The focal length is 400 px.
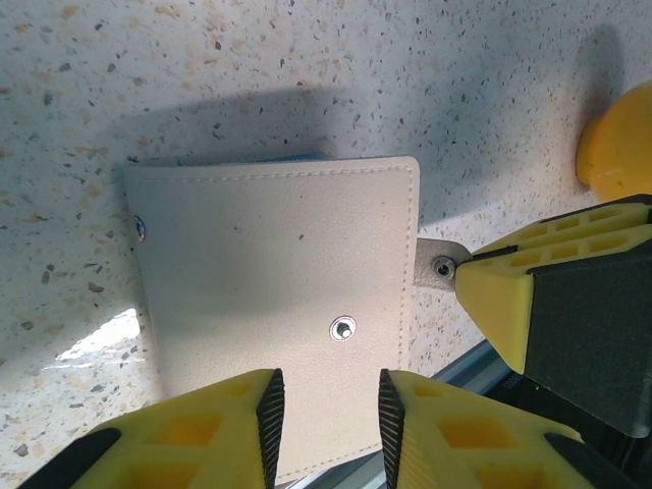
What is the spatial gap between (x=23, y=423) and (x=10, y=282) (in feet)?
0.126

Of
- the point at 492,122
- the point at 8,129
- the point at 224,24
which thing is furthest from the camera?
the point at 492,122

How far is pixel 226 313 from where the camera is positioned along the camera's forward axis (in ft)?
0.361

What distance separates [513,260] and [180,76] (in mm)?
121

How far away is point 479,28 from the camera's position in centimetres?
18.9

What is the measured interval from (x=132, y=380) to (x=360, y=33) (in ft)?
0.461

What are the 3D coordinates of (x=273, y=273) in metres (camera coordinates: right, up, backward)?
(-0.015, -0.008, -0.111)

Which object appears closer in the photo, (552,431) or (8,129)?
(552,431)

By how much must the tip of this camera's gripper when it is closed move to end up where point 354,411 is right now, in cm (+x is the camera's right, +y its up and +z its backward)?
(0.8, -2.2, -4.1)

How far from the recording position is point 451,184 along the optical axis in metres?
0.203

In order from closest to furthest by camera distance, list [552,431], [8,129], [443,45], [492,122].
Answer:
[552,431] < [8,129] < [443,45] < [492,122]

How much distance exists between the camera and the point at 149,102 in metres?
0.105

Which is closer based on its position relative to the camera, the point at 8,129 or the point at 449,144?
the point at 8,129

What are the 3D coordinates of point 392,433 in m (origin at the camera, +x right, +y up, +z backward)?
(0.013, -0.038, -0.078)

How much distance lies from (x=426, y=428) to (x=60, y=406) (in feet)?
0.327

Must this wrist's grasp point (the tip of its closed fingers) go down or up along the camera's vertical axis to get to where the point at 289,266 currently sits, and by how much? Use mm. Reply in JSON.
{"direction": "up", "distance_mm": 28}

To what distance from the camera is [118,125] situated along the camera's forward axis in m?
0.102

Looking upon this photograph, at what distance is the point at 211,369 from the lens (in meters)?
0.113

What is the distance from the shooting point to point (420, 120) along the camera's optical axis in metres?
0.176

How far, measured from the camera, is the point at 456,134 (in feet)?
0.643

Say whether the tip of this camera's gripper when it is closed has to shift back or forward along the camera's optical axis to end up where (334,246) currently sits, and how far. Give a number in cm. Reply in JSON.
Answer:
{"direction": "forward", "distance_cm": 2.1}

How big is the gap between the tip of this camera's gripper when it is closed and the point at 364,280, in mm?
38

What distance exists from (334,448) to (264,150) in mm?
104

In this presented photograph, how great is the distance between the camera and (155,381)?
0.123 m

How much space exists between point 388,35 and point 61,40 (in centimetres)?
11.2

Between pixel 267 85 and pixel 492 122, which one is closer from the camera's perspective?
pixel 267 85

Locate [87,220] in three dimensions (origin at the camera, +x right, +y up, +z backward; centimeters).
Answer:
(-6.2, 0.6, -10.2)
